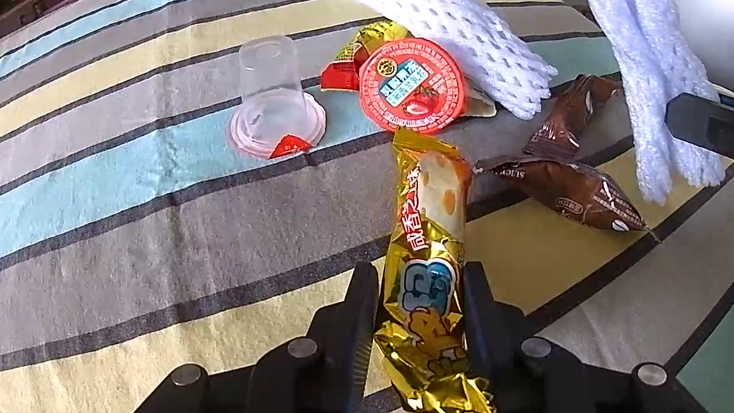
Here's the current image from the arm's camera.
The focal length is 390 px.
Q1. With pixel x growing to the right, is the x of the gold snack wrapper at (420, 325) minus the x of the brown wrapper at (578, 190) negative or positive?
A1. negative

Q2. If a flash went off at the camera, which object would its light reach first, the gold snack wrapper at (420, 325) or the brown wrapper at (578, 190)?
A2. the gold snack wrapper

Q3. To push the gold snack wrapper at (420, 325) toward the brown wrapper at (578, 190), should I put my hand on the right or left side of the gold snack wrapper at (420, 325), as seen from the camera?
A3. left

